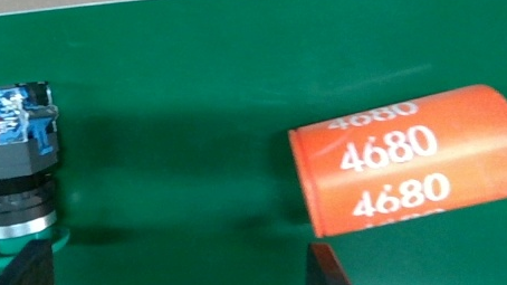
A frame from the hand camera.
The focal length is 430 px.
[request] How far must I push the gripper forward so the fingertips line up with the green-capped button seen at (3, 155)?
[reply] Something like 2.3cm.
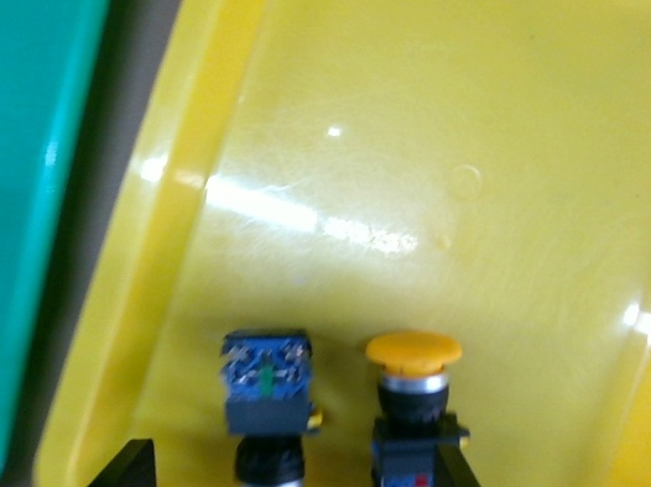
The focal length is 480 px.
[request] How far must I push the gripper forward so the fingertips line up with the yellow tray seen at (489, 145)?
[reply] Something like 6.3cm.
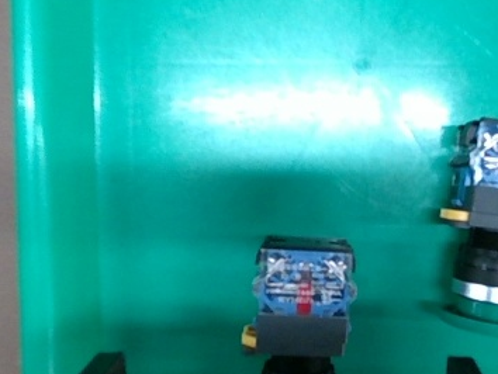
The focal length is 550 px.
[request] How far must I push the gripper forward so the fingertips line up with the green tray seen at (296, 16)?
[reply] Something like 6.8cm.
